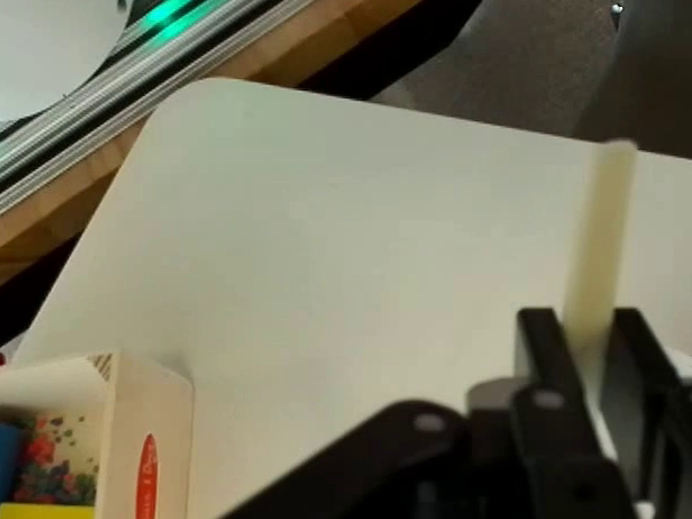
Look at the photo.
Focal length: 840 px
[INFO] distance camera to pixel (145,209): 50.8 cm
[INFO] the fork at (604,216) z distance from camera: 17.0 cm
[INFO] pixel (109,143)/pixel (562,408) farther from lens: Pixel (109,143)
[INFO] pixel (164,518) camera range: 40.0 cm
